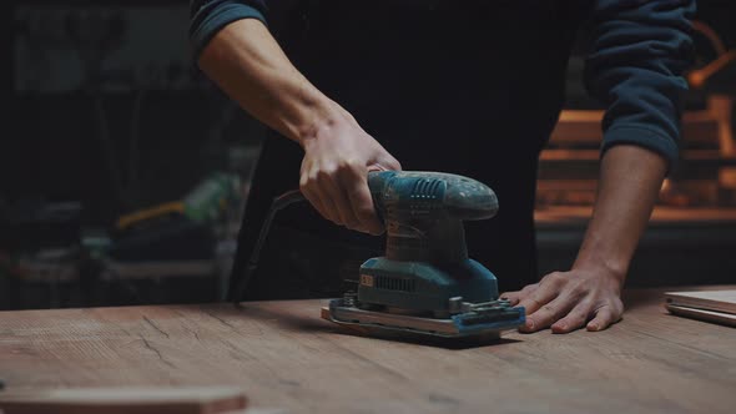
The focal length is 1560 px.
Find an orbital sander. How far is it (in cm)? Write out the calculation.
Position in the image: (421, 261)
Opposite edges: (276, 201), (523, 308)
Span in the image = √((523 - 276)² + (308 - 201)²) = 269 px
True span ≈ 29.4 cm
Distance = focal length · true span / span in the image = 1560 · 29.4 / 269 = 170.5 cm
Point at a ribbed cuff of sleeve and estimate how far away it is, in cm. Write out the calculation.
Position in the image: (643, 141)
Opposite edges: (605, 132), (679, 151)
Span in the image = √((679 - 605)² + (151 - 132)²) = 76 px
True span ≈ 9.9 cm
Distance = focal length · true span / span in the image = 1560 · 9.9 / 76 = 203.2 cm
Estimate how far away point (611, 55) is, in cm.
212.3
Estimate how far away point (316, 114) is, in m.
1.825
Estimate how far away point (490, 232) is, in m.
2.208
